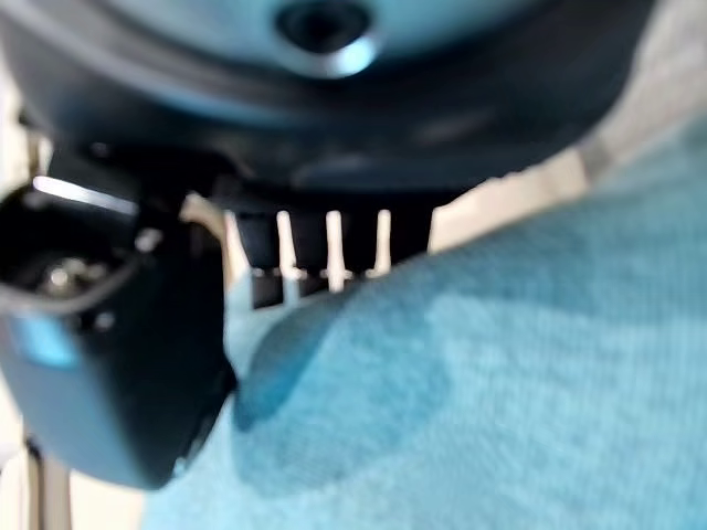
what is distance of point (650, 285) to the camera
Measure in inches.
roughly 2.6 inches
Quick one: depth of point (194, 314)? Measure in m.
roughly 0.075 metres
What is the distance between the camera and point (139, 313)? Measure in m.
roughly 0.062 metres
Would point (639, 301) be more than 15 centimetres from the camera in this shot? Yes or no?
no
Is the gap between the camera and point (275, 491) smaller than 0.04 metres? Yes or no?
no
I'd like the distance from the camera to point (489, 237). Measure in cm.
roughly 8.3 centimetres
